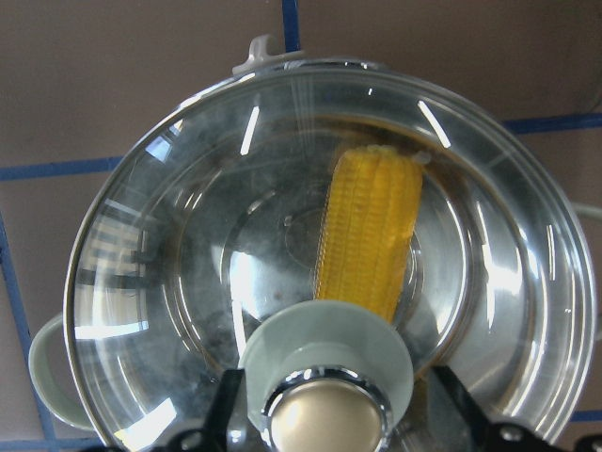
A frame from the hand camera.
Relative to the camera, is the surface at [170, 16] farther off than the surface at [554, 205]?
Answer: yep
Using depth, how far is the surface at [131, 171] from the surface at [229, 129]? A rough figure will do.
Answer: 5 cm
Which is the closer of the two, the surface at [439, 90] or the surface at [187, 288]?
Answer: the surface at [439, 90]
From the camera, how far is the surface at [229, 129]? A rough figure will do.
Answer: 20 cm
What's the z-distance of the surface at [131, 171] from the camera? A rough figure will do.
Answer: 19 cm
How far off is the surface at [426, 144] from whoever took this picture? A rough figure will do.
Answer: 20 cm
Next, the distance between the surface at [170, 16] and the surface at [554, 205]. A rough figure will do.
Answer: 26 cm
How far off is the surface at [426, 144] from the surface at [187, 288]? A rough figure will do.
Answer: 17 cm
